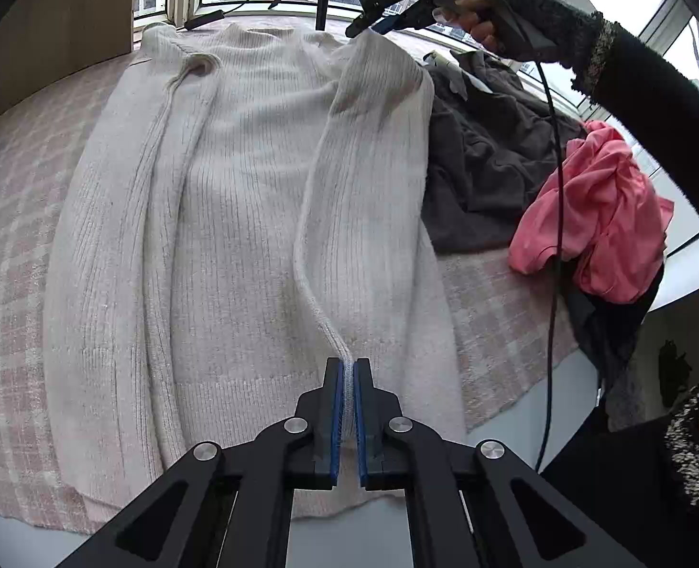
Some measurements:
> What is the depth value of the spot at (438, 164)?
9.1 inches
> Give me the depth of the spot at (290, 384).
6.0 inches
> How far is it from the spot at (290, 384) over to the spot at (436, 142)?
8.7 inches
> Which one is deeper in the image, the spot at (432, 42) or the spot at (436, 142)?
The spot at (432, 42)
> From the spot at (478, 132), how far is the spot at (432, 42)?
19.6 inches
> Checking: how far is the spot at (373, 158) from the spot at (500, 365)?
7.1 inches
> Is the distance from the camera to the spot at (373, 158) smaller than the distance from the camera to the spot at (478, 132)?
Yes
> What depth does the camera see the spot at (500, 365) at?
7.7 inches
